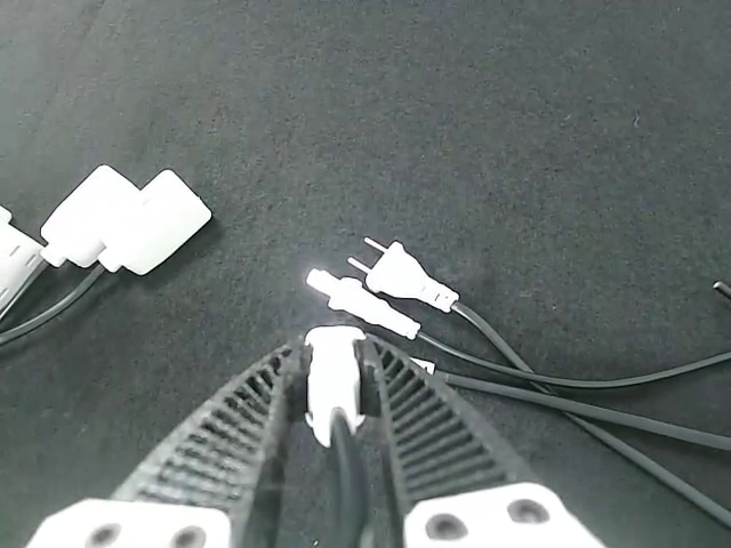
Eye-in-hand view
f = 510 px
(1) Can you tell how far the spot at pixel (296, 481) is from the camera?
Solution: 0.203 meters from the camera.
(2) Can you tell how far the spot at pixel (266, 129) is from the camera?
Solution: 0.259 meters from the camera.
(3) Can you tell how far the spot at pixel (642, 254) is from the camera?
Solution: 0.217 meters from the camera.
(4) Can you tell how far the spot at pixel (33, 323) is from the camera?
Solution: 0.234 meters from the camera.
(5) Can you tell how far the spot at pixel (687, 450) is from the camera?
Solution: 0.191 meters from the camera.
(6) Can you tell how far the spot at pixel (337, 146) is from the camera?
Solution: 0.252 meters from the camera.
